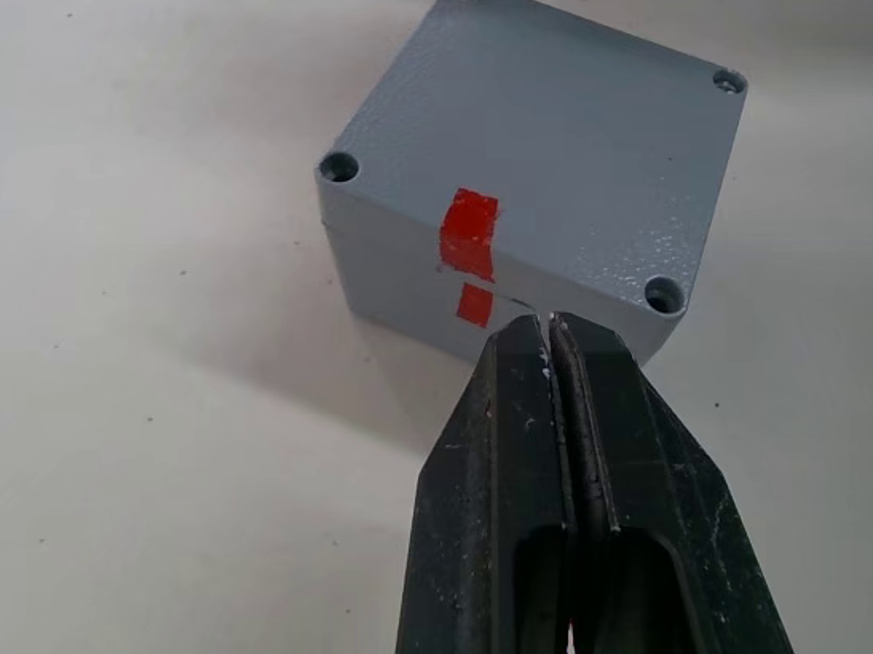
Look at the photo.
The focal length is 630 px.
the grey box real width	7.6 cm
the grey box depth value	13.5 cm
